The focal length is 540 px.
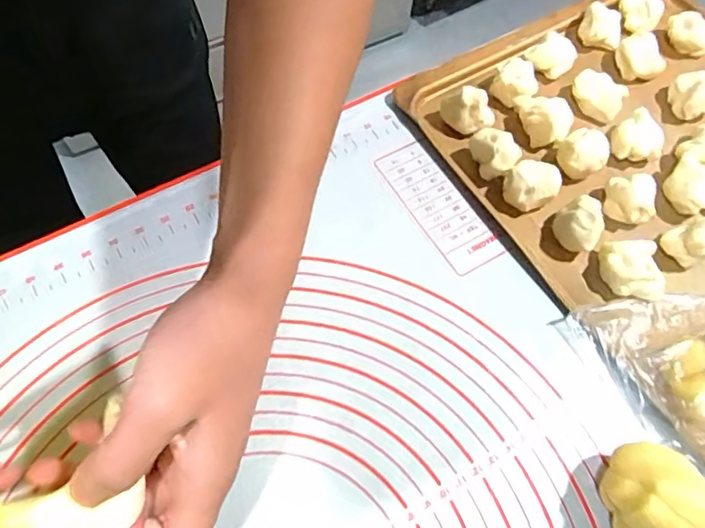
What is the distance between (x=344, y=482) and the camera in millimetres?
323

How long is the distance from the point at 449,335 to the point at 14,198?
0.53 meters

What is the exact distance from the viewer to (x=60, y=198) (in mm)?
651

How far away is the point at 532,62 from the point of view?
46.3 cm

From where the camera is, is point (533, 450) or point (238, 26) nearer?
point (238, 26)

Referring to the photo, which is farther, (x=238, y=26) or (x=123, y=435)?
(x=238, y=26)

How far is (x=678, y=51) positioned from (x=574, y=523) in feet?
1.36

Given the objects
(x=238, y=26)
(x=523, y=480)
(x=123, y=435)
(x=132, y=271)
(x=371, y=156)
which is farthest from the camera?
(x=371, y=156)

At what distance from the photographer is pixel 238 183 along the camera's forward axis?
0.26 meters

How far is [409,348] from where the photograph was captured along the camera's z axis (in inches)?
14.42

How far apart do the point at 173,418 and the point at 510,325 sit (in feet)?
0.80

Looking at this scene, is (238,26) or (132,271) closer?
(238,26)

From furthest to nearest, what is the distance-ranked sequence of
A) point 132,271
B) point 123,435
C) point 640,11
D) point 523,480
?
point 640,11
point 132,271
point 523,480
point 123,435

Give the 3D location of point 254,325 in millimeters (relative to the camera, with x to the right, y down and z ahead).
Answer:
(-44, 28, 245)

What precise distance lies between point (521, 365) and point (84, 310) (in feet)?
0.96

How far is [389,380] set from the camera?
35.6 cm

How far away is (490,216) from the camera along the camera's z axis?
40.6cm

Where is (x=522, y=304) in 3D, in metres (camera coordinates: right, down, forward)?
(0.119, 0.029, 0.379)

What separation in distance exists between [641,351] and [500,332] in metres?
0.09

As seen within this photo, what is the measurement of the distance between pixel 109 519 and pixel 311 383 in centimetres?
14.9

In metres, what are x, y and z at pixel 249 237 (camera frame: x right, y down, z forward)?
(-0.046, -0.012, 0.243)

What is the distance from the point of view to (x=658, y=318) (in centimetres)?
36.6

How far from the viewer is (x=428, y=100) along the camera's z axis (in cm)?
45.8
